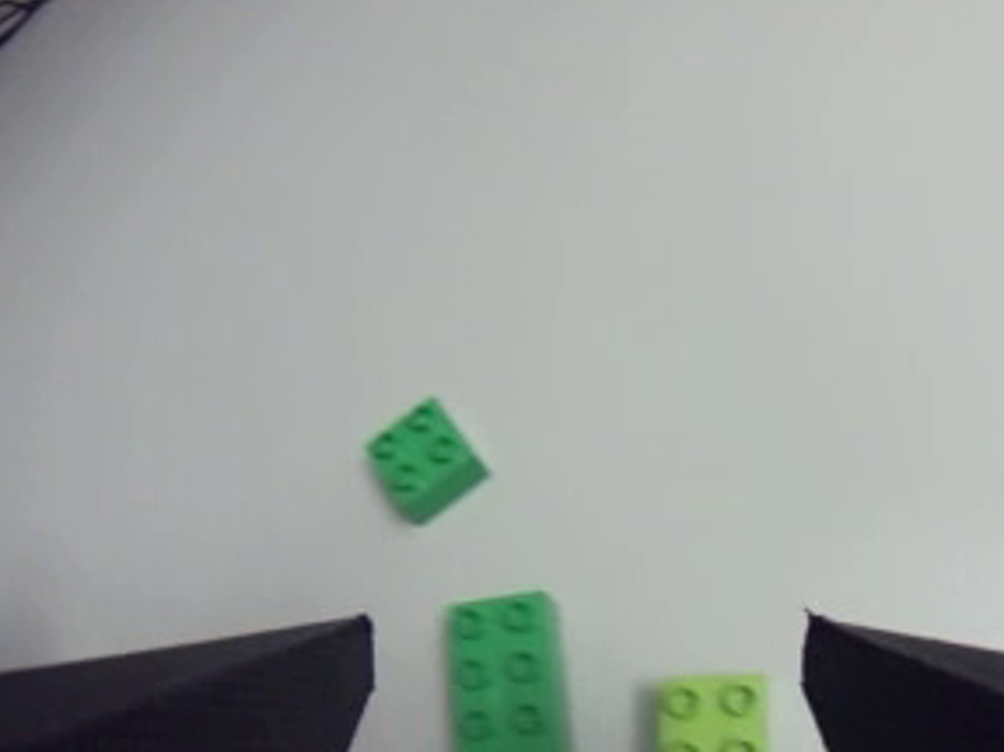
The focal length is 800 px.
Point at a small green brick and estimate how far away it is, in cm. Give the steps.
Pixel: (425, 456)
Opposite edges: (396, 425), (451, 502)
Size in pixels = sqrt((451 - 396)^2 + (502 - 425)^2) = 95 px
Physical size ≈ 3.4 cm
Depth = focal length * physical size / size in pixels = 800 * 3.4 / 95 = 28.6 cm
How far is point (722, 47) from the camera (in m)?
0.368
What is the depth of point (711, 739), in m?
0.211
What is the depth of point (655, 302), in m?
0.304
